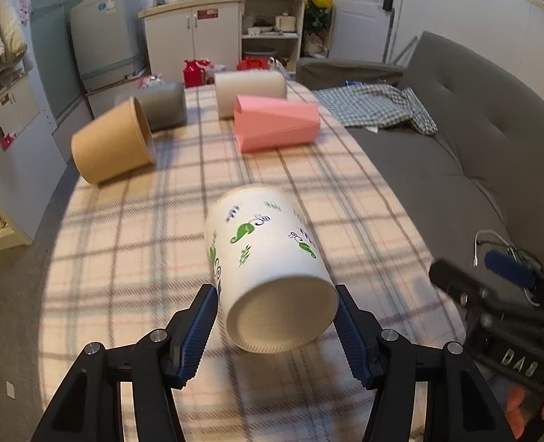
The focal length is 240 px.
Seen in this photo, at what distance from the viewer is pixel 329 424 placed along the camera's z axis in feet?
0.370

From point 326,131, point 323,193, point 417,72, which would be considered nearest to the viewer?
point 323,193

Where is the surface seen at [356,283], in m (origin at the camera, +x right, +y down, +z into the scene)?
(0.069, 0.050, 0.181)

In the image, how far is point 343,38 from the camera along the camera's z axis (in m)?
1.450

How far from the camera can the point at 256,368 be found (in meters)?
0.139

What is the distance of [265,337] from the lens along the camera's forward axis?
0.333ft

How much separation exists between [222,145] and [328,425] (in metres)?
0.312

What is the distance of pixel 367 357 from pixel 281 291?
4.2 cm

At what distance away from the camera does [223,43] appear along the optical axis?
1.394 metres

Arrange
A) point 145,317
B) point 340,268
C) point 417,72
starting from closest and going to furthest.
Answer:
point 145,317
point 340,268
point 417,72

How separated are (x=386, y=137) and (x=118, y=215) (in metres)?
0.806

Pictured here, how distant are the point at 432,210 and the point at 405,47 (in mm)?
1014

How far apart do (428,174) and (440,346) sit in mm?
631

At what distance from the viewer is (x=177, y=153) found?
0.279 meters

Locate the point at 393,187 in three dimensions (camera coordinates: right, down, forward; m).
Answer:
(0.315, -0.088, 0.559)

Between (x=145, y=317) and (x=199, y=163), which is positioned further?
(x=199, y=163)

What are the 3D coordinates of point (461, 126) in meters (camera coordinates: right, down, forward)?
(0.720, -0.369, 0.640)

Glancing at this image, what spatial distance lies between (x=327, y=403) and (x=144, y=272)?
175mm

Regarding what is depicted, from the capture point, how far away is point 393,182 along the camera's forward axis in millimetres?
574

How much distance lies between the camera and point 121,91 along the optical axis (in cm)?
136.1

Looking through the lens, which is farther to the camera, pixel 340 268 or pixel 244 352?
pixel 340 268

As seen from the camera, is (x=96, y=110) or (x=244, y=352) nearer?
(x=244, y=352)

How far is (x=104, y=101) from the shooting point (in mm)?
1365
